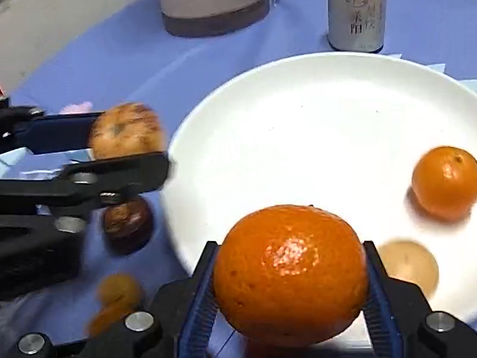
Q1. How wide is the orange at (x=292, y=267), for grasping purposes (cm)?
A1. 4.2 cm

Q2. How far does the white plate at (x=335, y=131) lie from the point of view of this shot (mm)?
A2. 302 mm

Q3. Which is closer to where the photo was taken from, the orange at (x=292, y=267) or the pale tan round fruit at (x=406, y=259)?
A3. the orange

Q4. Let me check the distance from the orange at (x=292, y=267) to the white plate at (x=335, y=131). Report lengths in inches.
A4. 8.7 in

